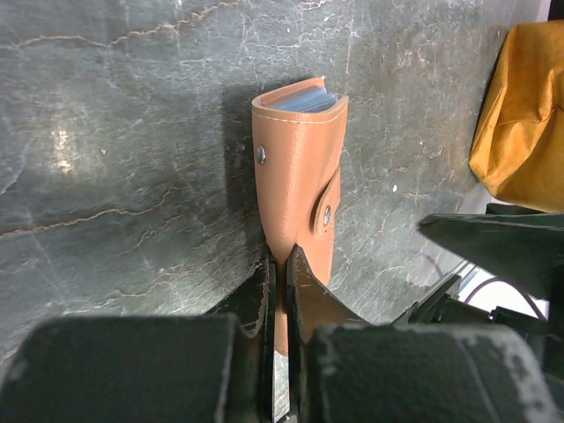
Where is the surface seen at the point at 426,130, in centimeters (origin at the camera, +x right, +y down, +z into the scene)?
(12.4, -7.3, 30.8)

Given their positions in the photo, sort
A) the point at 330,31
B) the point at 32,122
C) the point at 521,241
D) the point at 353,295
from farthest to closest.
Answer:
the point at 353,295
the point at 330,31
the point at 521,241
the point at 32,122

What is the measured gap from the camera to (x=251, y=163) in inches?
6.13

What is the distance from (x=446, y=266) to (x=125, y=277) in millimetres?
473

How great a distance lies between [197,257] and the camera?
145 mm

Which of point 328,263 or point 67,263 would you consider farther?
point 328,263

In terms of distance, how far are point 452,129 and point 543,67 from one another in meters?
0.144

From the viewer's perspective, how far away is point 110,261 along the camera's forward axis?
117 mm

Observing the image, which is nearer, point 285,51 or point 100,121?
point 100,121

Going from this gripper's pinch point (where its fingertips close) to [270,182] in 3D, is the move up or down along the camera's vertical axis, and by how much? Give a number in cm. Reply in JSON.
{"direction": "up", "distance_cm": 3.0}

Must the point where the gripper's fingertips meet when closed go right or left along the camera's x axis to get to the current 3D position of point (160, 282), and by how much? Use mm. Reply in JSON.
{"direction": "left", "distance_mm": 47}

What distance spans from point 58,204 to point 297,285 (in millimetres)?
74

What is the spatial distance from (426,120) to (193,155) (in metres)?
0.240

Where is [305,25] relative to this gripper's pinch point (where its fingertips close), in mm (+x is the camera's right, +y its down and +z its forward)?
(10, -107, 11)

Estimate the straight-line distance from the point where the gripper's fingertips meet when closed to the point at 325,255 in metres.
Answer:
0.032

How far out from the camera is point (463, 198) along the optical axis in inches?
18.81

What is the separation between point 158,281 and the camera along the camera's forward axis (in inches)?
5.24

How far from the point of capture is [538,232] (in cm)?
14.1

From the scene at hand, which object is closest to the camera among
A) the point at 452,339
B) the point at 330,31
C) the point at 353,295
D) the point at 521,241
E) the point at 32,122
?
the point at 452,339

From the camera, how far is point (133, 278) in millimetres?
125

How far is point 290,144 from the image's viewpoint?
11.1 centimetres

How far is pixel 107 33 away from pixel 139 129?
0.029m

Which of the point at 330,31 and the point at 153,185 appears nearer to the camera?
the point at 153,185

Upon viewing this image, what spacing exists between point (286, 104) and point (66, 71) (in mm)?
70

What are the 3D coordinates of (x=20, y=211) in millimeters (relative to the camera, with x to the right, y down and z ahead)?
(-73, 0, 94)

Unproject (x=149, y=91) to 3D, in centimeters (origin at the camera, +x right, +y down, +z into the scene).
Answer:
(-4.5, -4.0, 11.3)

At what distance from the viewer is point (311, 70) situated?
0.171 meters
